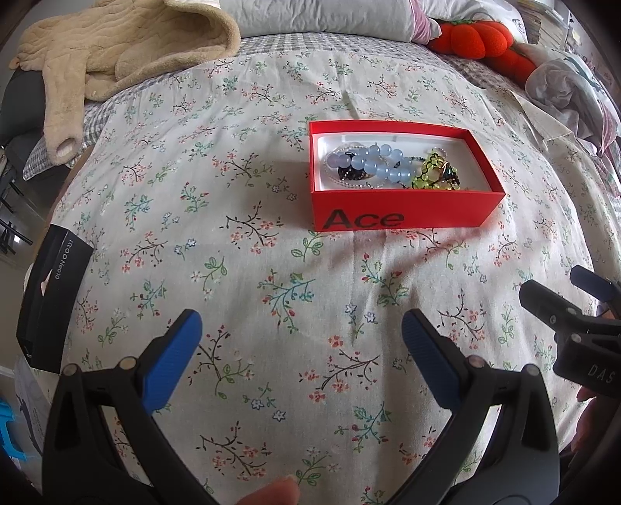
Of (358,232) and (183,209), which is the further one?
(183,209)

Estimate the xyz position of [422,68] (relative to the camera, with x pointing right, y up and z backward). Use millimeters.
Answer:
(245, 352, -334)

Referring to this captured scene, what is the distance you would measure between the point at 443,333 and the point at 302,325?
115 mm

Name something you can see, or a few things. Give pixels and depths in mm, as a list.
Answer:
- red jewelry box (403, 217): 191 mm

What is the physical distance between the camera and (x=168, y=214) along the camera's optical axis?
232mm

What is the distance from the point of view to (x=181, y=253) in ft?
0.668

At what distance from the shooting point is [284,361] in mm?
162

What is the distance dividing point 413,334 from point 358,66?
1.460ft

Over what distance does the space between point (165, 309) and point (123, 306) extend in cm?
5.3

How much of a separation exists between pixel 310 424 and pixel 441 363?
120 mm

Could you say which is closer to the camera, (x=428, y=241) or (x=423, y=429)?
(x=423, y=429)

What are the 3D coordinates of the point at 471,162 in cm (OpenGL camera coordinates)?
(17.5, 8.3, -18.7)

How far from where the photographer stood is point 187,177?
255 millimetres

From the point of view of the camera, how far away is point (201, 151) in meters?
0.275

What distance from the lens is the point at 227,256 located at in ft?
0.668

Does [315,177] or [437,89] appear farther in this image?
[437,89]

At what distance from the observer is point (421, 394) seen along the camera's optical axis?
0.135 meters

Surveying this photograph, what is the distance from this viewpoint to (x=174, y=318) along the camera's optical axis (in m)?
0.178
